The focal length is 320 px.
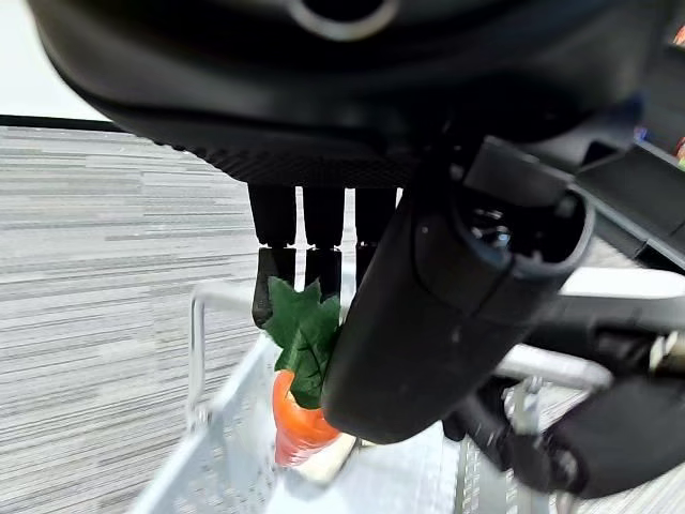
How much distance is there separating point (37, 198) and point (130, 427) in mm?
863

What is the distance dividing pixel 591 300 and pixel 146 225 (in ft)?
3.993

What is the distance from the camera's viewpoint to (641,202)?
0.579 ft

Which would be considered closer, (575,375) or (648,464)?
(648,464)

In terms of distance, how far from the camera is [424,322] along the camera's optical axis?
0.071 m

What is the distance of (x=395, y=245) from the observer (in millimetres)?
68

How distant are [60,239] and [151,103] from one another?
1212 millimetres

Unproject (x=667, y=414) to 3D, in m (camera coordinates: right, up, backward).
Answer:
(0.152, -0.072, -0.159)

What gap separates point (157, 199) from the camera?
46.22 inches

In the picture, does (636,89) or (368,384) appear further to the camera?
(368,384)

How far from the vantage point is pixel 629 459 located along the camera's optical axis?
0.502ft

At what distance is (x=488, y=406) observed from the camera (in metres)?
0.205

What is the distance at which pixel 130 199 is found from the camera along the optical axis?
3.725ft

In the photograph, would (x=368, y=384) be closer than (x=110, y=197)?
Yes

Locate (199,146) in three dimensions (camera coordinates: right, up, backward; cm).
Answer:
(-3.1, 2.4, -6.3)

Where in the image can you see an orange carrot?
(300, 417)

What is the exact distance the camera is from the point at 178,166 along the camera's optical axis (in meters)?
1.358

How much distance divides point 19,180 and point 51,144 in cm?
27.8
